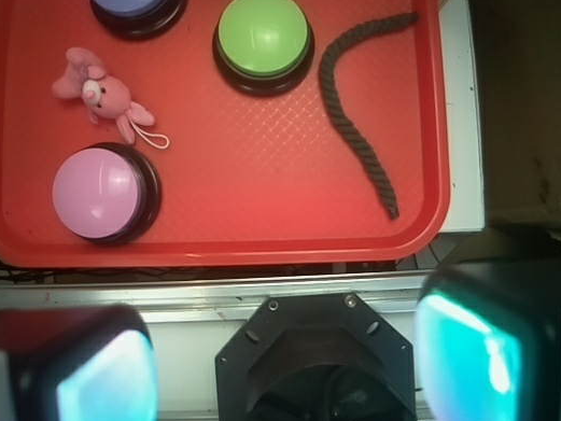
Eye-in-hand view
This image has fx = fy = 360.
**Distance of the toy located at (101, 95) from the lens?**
The toy located at (101, 95) sits about 27.5 centimetres away.

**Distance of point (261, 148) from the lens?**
Point (261, 148) sits about 30.5 centimetres away.

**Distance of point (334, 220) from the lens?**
Point (334, 220) sits about 30.6 centimetres away.

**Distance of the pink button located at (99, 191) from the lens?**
The pink button located at (99, 191) sits about 27.1 centimetres away.

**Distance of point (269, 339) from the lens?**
Point (269, 339) sits about 27.6 centimetres away.

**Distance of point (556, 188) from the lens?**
Point (556, 188) sits about 28.9 centimetres away.

